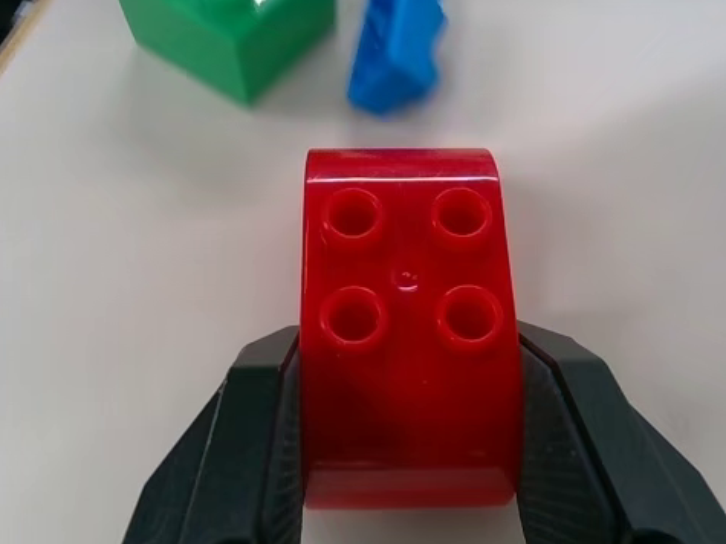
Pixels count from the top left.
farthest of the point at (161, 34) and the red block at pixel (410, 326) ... The point at (161, 34)
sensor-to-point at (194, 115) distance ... 126 mm
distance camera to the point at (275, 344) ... 85 mm
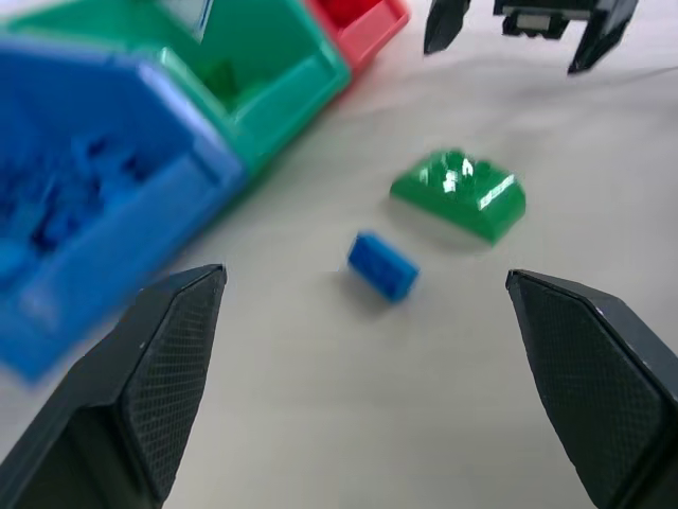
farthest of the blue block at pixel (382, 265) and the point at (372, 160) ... The point at (372, 160)
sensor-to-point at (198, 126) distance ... 186 mm
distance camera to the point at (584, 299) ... 74 mm
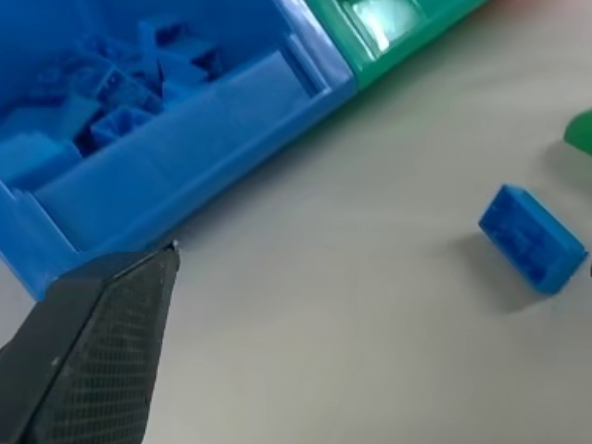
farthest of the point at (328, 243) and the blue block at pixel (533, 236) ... The point at (328, 243)
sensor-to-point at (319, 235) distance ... 197 mm
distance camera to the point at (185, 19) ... 243 mm
